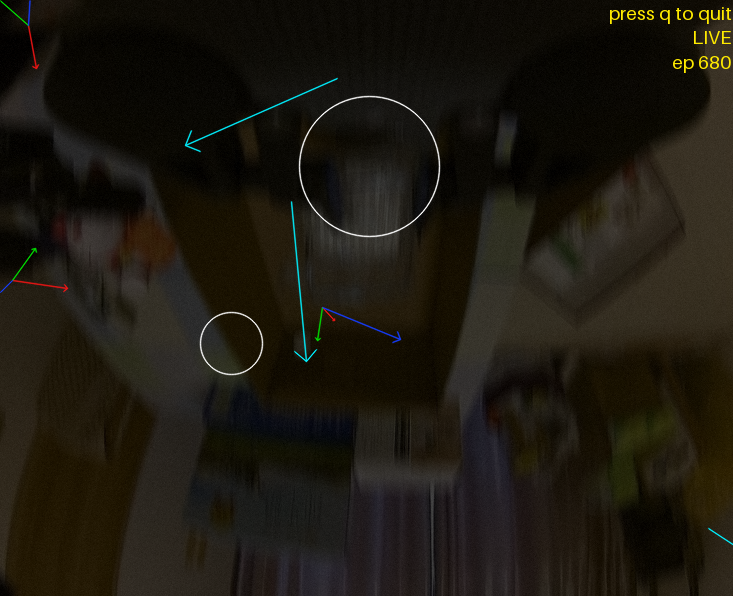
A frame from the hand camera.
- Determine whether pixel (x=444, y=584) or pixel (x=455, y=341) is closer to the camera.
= pixel (x=455, y=341)
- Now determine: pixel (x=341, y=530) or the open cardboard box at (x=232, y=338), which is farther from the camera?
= pixel (x=341, y=530)
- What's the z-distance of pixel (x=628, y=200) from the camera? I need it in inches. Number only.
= 21.5
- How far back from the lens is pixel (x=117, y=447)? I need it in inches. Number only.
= 25.6
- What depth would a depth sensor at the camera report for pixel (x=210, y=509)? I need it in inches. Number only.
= 17.2
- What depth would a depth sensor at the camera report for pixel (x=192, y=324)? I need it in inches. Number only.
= 19.5
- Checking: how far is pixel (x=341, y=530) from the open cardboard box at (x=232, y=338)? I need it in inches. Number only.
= 13.3
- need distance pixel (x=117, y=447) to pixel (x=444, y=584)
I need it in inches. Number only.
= 51.7
